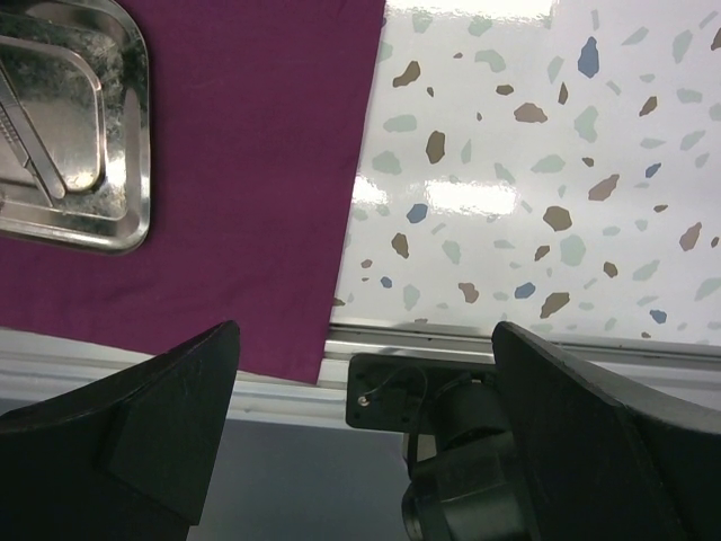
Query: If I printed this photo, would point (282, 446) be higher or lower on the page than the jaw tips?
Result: lower
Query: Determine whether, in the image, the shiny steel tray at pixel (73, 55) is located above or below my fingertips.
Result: above
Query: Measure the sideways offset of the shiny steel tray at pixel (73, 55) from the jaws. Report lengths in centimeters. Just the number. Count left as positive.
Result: 18.1
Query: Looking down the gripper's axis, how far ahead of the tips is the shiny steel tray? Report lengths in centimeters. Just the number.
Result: 19.6
